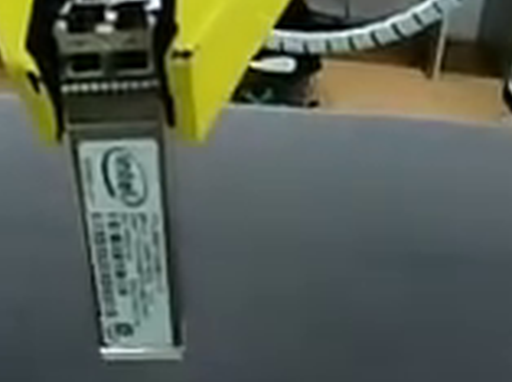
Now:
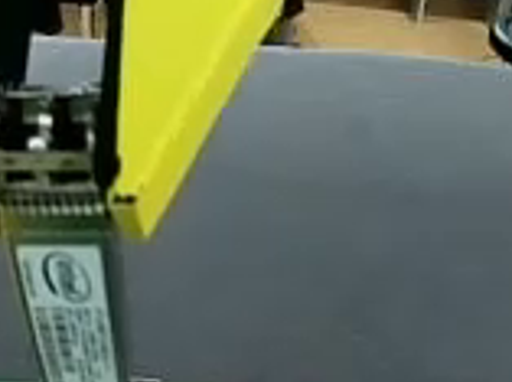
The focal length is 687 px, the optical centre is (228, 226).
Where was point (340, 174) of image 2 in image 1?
[357, 229]
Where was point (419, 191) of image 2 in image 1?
[432, 245]
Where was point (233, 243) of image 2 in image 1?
[253, 294]
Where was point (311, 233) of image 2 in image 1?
[328, 286]
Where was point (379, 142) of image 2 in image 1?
[395, 198]
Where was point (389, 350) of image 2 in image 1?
out of view
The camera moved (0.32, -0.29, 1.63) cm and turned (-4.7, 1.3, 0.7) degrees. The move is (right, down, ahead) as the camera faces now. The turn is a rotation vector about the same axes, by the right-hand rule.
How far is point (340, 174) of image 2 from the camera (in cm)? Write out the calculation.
In image 1: (357, 229)
Lens distortion: small
Corrected for the turn = (357, 229) rotated by (4.7, -1.3, -0.7) degrees = (341, 171)
Parallax in y = 171 - 174 = -3 px, too small to triangulate
Depth by eye ≈ 43.5 cm
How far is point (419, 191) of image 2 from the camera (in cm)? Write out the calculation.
In image 1: (432, 245)
Lens distortion: too large to triangulate
Depth by eye ≈ 42.6 cm
